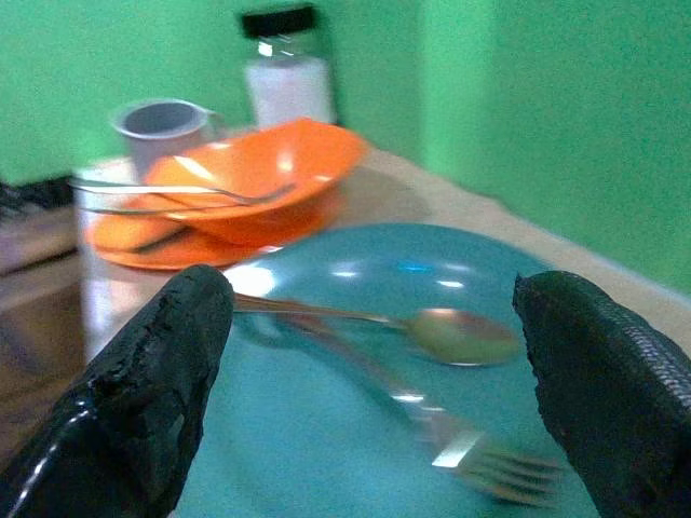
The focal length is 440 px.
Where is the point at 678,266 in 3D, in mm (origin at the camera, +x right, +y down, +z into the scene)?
(193, 5, 249)

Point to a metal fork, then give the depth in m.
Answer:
(474,454), 0.186 m

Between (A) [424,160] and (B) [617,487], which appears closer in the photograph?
(B) [617,487]

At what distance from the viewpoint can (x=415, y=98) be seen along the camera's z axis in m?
0.411

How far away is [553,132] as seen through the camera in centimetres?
29.0

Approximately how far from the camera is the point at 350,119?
0.537m

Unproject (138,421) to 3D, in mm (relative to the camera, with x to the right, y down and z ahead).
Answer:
(-29, 23, 62)

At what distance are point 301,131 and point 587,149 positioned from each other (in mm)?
239

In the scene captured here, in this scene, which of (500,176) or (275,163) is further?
(275,163)

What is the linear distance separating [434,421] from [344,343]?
0.217 feet

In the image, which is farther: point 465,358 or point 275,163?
point 275,163

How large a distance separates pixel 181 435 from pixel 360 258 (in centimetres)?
22.1

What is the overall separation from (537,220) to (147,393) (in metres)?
0.321

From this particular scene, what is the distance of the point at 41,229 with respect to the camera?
0.852m

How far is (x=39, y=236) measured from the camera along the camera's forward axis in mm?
837

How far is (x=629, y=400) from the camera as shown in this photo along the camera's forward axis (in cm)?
6.4

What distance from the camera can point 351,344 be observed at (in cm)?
24.5

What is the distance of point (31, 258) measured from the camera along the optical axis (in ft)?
2.596

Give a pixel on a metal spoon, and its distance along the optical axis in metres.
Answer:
(433, 329), 0.238 metres
